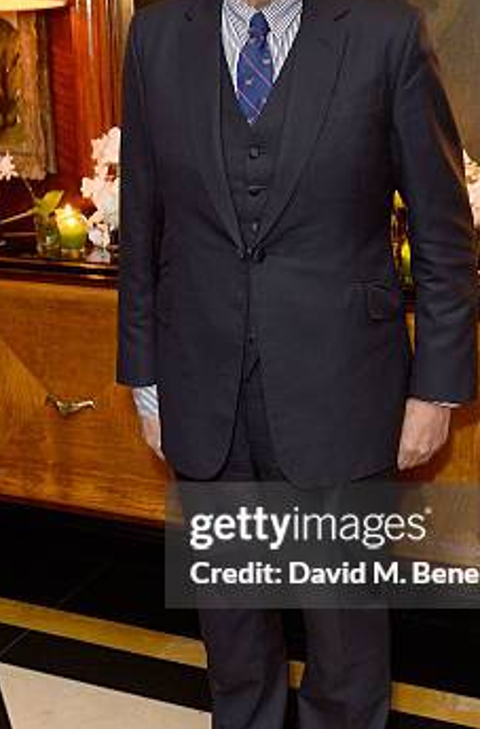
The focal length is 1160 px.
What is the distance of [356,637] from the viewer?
68.6 inches

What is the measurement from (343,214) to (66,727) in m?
1.21

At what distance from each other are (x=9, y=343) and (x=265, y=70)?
1223mm

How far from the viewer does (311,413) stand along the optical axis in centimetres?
163

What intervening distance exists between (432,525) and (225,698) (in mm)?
666

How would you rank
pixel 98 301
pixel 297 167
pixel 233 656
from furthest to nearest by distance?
pixel 98 301 → pixel 233 656 → pixel 297 167

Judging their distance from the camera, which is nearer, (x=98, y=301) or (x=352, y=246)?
(x=352, y=246)

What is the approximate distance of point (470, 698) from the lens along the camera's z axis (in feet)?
7.55

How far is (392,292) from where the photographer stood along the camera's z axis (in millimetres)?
1657

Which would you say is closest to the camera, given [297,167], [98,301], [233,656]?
[297,167]

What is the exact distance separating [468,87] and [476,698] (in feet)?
4.13

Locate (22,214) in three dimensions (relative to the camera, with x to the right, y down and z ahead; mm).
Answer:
(-556, -384, 2960)

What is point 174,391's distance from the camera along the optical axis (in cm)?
171

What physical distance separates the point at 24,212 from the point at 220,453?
153cm

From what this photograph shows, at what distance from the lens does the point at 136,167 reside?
1.72 m

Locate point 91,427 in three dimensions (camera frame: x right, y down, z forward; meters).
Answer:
(-0.33, 0.14, 2.59)

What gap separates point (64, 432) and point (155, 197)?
1.02m

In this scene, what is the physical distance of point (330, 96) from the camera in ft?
5.06

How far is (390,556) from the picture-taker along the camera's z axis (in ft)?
7.80

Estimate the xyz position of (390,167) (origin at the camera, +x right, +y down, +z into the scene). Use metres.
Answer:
(0.21, -0.28, 1.62)

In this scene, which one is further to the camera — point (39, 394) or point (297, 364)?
point (39, 394)

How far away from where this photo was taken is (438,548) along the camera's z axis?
236 cm
